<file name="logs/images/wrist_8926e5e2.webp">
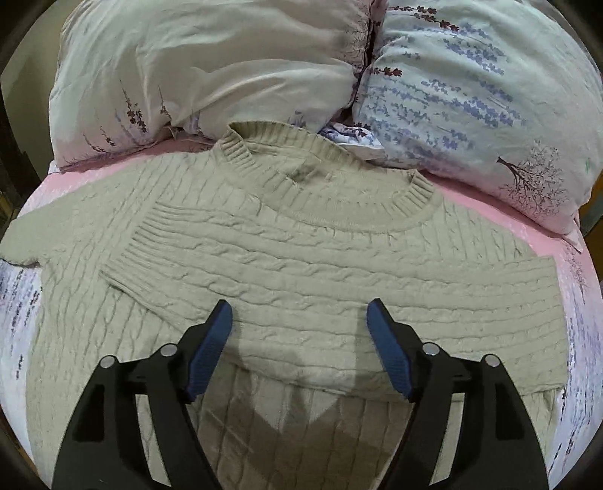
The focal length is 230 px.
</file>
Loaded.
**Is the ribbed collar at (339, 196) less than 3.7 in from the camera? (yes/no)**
No.

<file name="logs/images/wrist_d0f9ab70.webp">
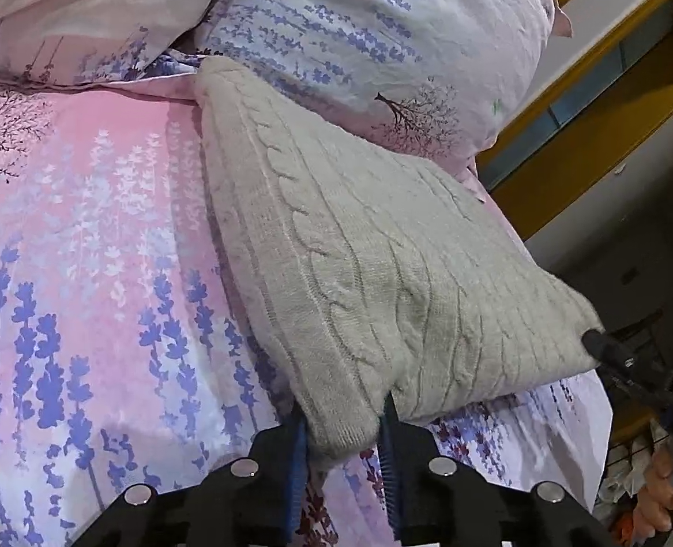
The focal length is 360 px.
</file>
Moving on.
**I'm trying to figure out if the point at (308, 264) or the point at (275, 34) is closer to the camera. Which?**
point at (308, 264)

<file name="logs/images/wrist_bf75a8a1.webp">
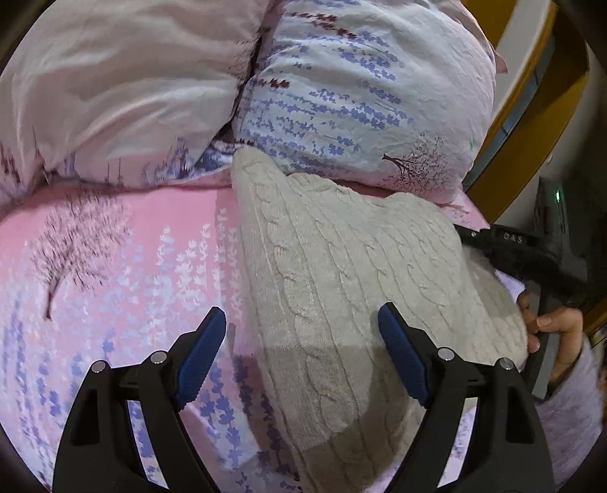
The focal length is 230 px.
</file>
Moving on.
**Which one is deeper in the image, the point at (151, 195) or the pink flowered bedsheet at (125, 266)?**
point at (151, 195)

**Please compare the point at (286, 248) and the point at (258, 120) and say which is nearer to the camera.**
point at (286, 248)

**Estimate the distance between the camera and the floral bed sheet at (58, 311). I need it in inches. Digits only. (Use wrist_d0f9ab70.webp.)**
3.7

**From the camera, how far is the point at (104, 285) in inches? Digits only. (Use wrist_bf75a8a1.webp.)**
4.3

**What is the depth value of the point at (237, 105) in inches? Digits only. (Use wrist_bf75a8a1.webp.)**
8.1

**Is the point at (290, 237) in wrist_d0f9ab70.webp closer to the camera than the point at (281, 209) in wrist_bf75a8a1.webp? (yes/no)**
Yes.

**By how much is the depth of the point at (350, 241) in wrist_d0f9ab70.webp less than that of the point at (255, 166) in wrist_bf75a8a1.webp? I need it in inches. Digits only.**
1.9

